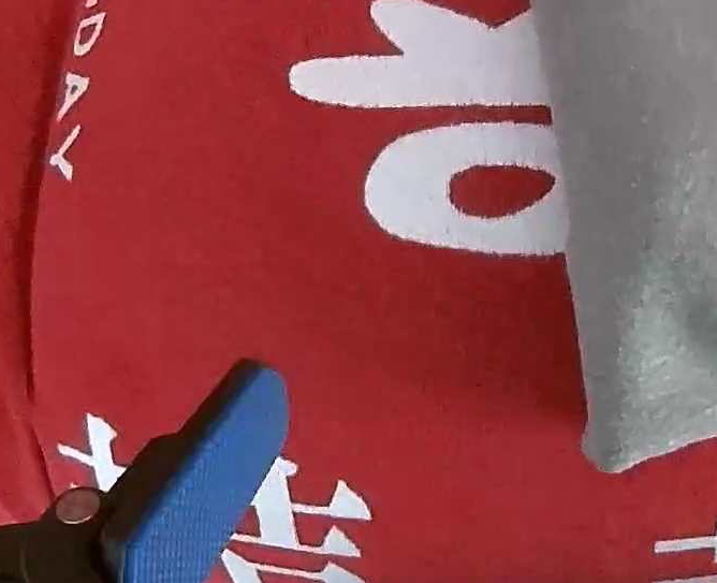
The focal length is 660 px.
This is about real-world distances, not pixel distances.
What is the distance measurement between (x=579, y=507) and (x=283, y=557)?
0.158 metres

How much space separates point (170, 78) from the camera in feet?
1.176

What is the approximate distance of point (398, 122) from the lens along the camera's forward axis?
0.317 m

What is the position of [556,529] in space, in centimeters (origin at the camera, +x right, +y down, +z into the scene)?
(9.0, 12.1, 30.5)

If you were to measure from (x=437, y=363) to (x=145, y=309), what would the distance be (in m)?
0.164

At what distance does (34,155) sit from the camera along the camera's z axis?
39.6cm

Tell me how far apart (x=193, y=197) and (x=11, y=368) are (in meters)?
0.185

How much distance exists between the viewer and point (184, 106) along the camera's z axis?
1.165ft

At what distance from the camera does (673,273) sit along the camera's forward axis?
0.229 meters

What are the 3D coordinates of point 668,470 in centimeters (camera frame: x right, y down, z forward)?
(14.2, 9.2, 28.8)

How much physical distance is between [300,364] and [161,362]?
0.084 metres

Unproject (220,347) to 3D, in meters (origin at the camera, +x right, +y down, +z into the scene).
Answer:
(-0.073, 0.030, 0.342)

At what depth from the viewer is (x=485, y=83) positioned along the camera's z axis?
12.03 inches

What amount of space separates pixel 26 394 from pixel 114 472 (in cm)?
8.6

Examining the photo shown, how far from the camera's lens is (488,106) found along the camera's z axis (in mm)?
306

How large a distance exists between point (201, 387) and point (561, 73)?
0.790 ft

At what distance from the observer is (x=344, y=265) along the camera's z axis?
1.062ft

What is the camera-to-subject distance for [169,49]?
0.360m
